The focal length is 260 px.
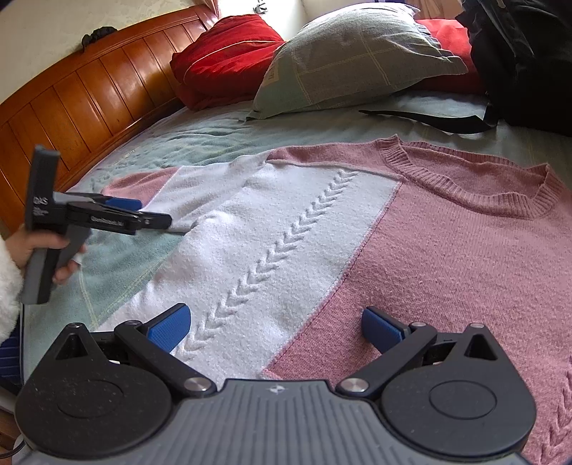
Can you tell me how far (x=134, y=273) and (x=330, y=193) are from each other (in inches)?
8.58

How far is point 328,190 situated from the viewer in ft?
0.809

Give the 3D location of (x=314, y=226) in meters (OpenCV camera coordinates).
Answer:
(0.030, -0.014, 0.211)

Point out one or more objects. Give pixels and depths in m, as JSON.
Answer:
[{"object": "brown wooden headboard", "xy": [89, 89], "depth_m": 0.788}]

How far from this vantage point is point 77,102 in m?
0.767

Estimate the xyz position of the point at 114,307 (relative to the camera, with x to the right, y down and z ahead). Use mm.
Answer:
(-163, 63, 226)

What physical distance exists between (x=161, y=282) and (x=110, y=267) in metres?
0.120

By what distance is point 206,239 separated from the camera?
0.779 feet

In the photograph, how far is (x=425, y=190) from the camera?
0.203 metres

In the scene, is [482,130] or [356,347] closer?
[356,347]

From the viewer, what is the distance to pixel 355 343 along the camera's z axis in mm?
133

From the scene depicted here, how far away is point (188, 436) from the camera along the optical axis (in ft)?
0.128

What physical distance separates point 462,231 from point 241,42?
1.033m

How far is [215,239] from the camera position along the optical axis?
23.9cm

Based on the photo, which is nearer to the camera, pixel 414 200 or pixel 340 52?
pixel 414 200

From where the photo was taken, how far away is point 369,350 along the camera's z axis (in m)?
0.128

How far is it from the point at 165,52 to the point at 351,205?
1358mm

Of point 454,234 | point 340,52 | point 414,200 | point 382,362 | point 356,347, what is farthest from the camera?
point 340,52
